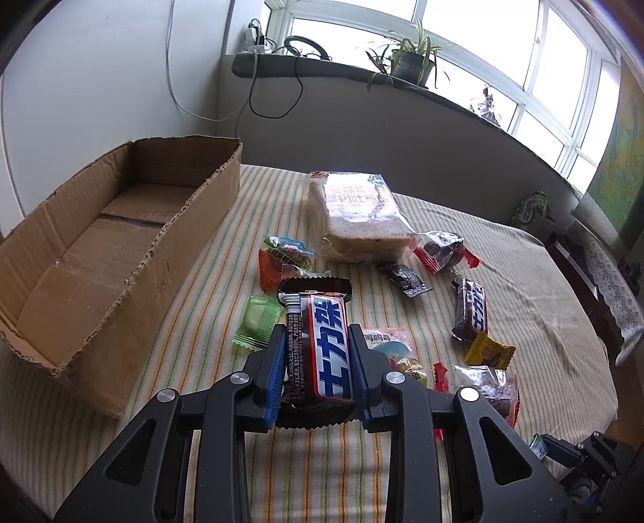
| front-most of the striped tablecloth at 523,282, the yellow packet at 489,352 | the yellow packet |
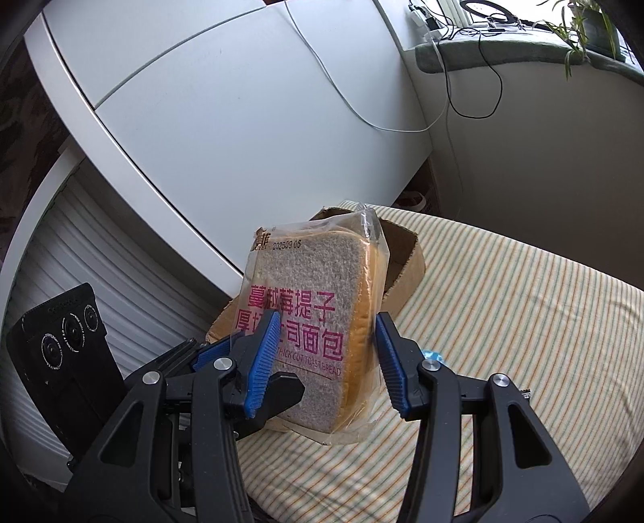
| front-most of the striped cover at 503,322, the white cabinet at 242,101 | the striped cover |
